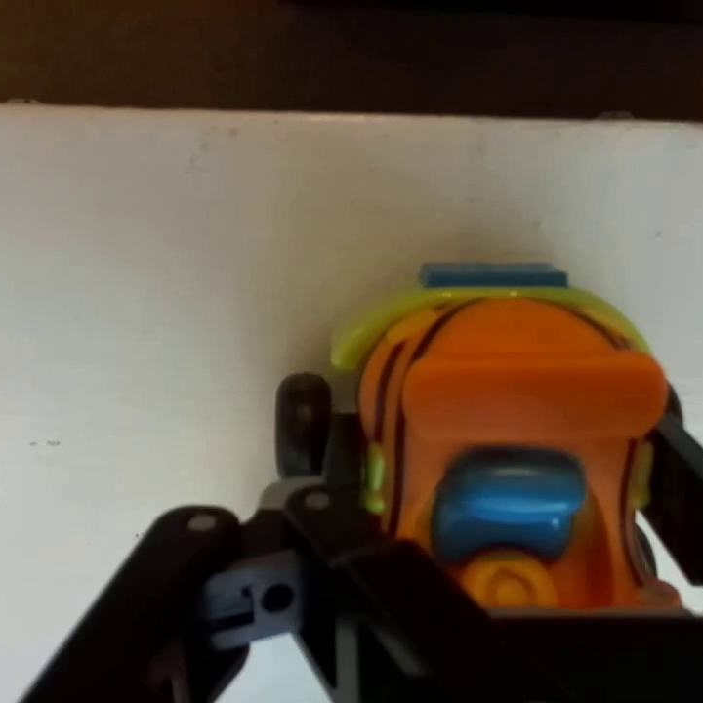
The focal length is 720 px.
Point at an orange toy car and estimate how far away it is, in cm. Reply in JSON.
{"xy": [489, 447], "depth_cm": 13.7}
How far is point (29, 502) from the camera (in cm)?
18.5
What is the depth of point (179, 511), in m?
0.116
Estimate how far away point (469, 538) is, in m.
0.138
